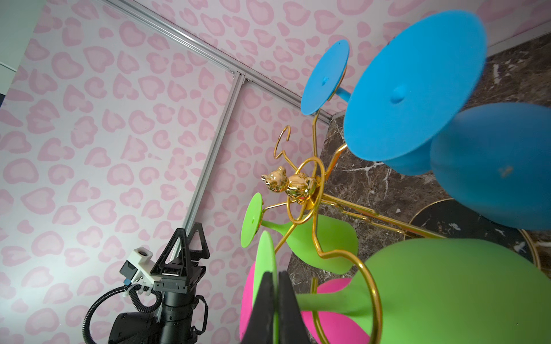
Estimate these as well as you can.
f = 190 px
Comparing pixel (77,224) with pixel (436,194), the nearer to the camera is pixel (436,194).
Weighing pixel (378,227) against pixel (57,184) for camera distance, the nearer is pixel (378,227).
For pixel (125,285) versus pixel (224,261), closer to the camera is pixel (125,285).
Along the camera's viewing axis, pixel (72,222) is 57.3 centimetres out.
